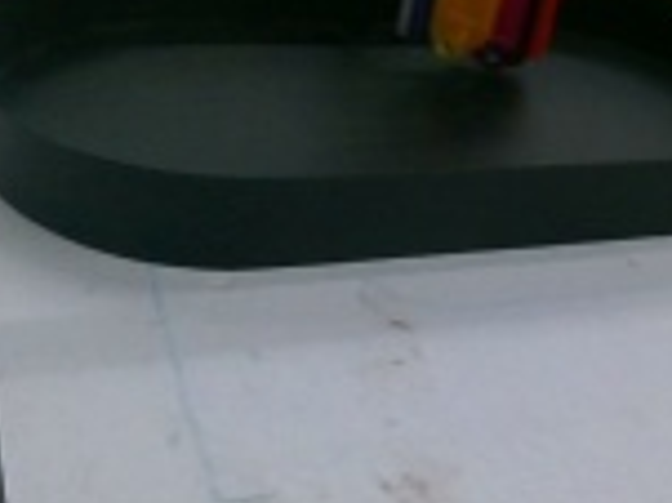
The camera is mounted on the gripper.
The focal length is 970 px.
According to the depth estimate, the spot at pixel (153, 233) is 0.261 m from the camera.
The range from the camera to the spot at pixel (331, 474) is 0.214 m.
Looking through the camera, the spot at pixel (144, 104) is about 0.333 m away.
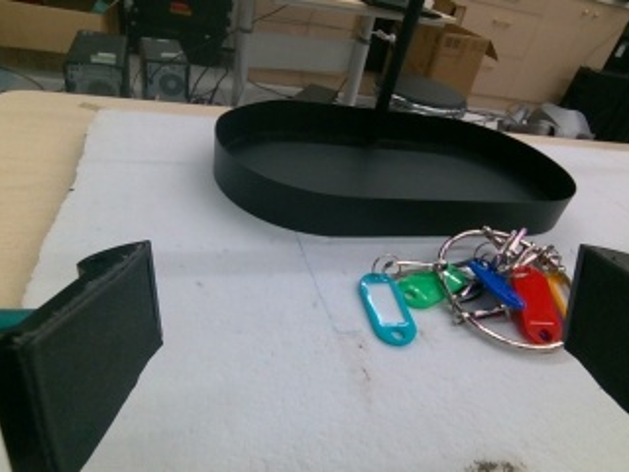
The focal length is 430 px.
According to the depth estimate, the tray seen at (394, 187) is 0.345 m from the camera.
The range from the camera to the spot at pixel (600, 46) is 2.990 m.
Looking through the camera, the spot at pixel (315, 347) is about 0.198 m away.
